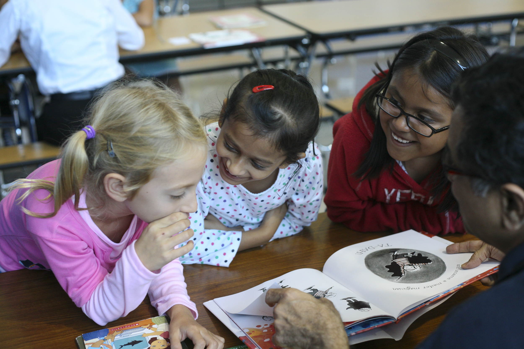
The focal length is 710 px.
[request] What depth would a depth sensor at the camera report for the book page at pixel (x=311, y=287)?
[reply] Around 1056 millimetres.
[request] What depth would a depth sensor at the camera report for the paper on table at pixel (x=225, y=38)?
[reply] Around 2286 millimetres.
[request] What depth would a depth sensor at the camera report for the black eyeglasses at pixel (x=409, y=117)?
[reply] Around 1149 millimetres.
[request] What depth would a depth sensor at the camera report for the pink long sleeve at pixel (x=119, y=289)?
[reply] Around 998 millimetres.
[request] What depth would a depth sensor at the camera report for the spot at (x=41, y=15)?
[reply] Around 1893 millimetres.
[request] What depth would a depth sensor at the camera report for the polka dot sleeve at pixel (x=304, y=197)?
[reply] Around 1277 millimetres.
[request] How much distance separates the camera from the spot at (x=519, y=227)?
[reply] Around 836 millimetres.
